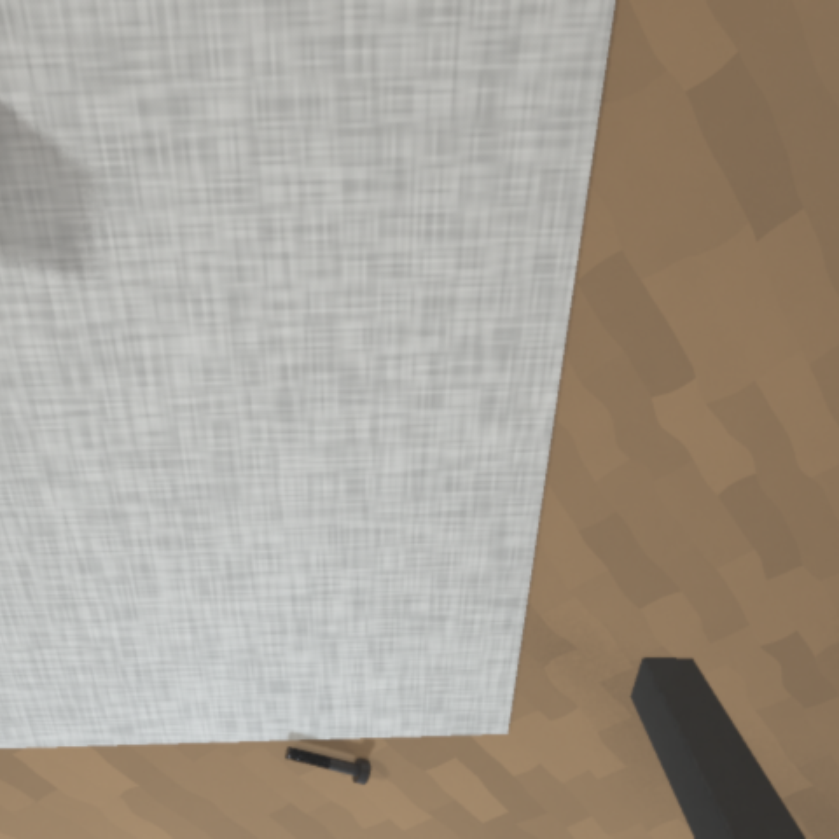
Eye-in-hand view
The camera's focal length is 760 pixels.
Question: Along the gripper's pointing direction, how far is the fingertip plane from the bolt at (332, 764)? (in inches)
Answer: 5.8 in more.

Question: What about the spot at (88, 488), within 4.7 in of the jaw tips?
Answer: no

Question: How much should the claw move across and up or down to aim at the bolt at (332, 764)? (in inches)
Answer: Shift 0.3 in to the right and 8.6 in down.

